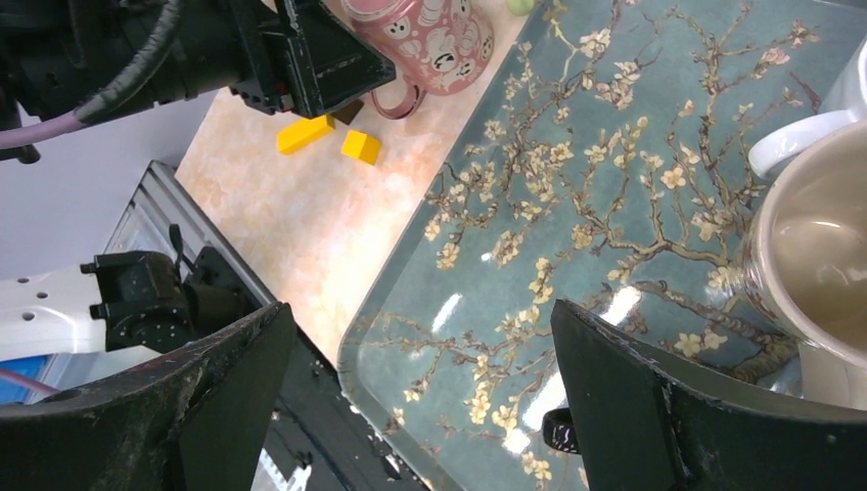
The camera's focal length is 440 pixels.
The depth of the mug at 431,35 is 33.7 cm.
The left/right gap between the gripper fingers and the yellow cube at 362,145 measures 6.4 cm to the left.
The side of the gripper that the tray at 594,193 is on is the right.
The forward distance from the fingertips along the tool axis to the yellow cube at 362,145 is 27.2 cm.
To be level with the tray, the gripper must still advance 16.5 cm.
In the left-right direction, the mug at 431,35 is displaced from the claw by 0.3 cm to the right.
